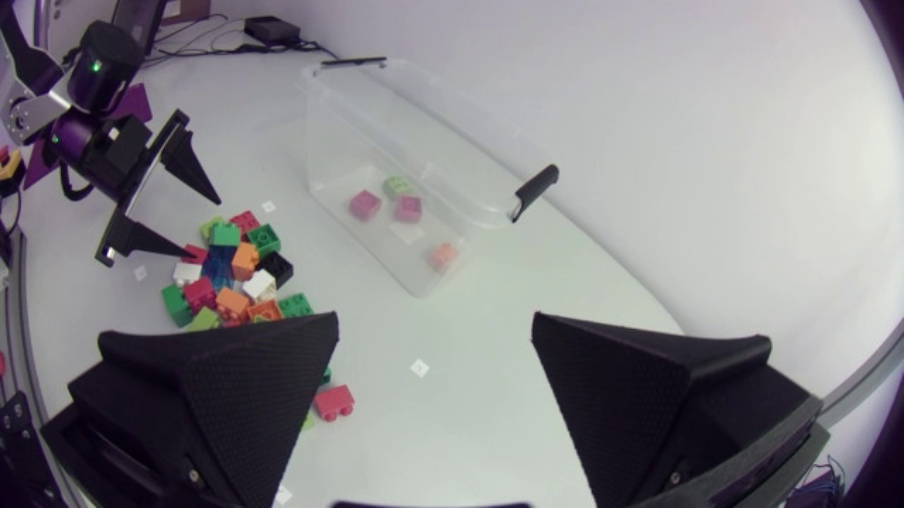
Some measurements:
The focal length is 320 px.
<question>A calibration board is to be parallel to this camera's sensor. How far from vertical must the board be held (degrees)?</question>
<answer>44°</answer>
